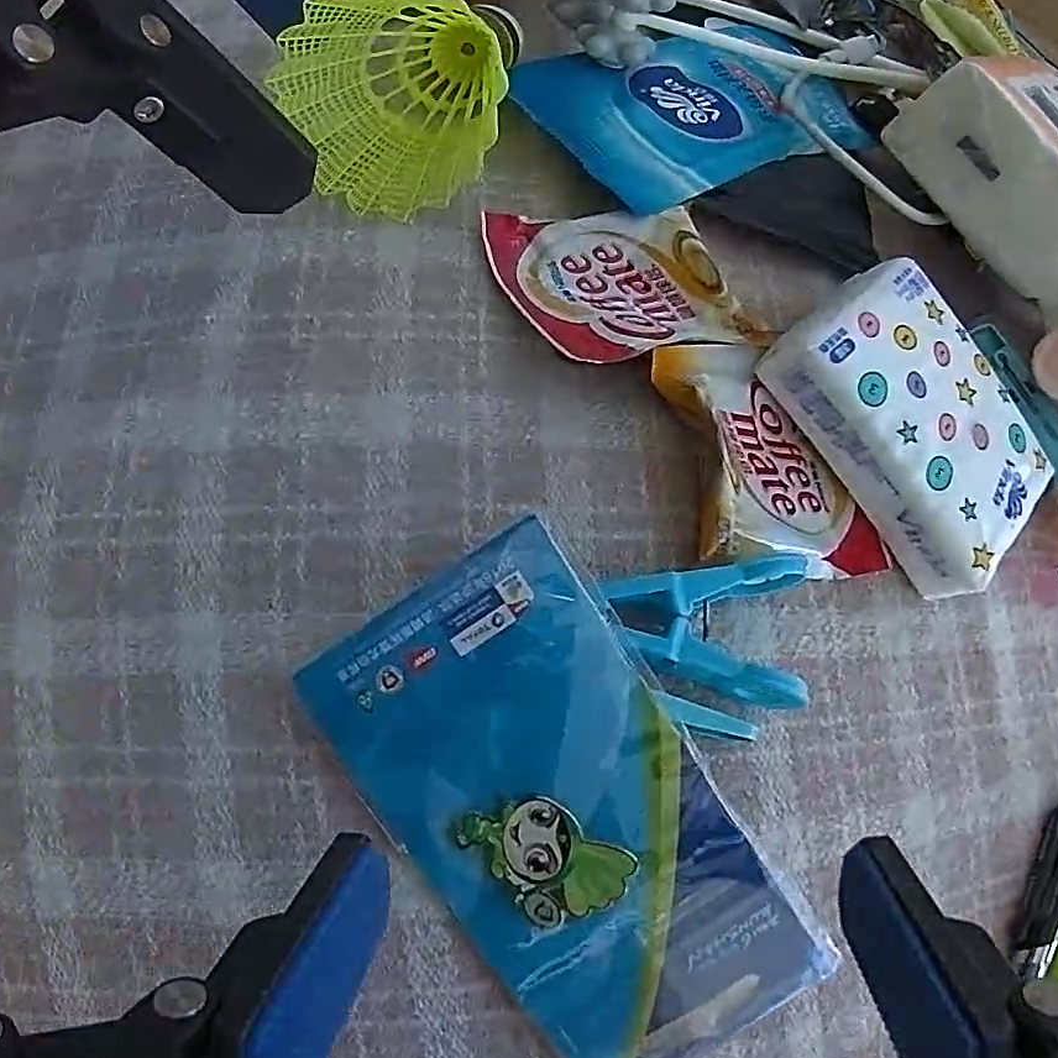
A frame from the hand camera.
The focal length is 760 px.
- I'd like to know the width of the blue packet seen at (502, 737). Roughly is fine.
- I'd put it at 2 in.
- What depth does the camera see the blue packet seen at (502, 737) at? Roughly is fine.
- About 5 in from the camera.
